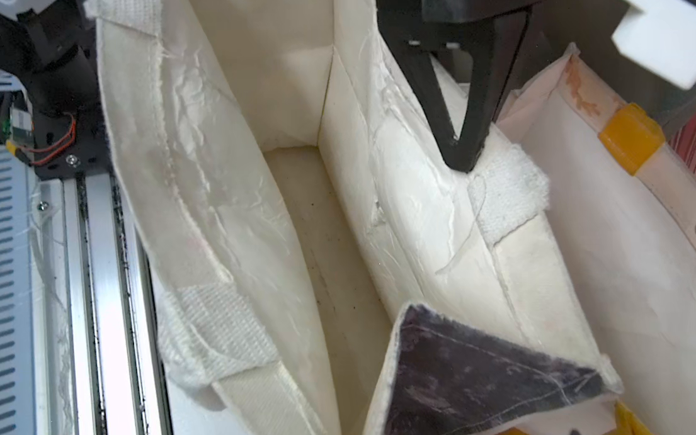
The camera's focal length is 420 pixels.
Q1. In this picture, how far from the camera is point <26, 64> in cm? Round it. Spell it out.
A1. Forty-five centimetres

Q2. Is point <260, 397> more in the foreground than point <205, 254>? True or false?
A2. True

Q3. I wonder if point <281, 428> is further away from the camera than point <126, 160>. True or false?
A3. False

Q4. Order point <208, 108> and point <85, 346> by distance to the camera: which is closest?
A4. Point <208, 108>

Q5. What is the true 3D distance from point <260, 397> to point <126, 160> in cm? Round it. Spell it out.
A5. Eleven centimetres

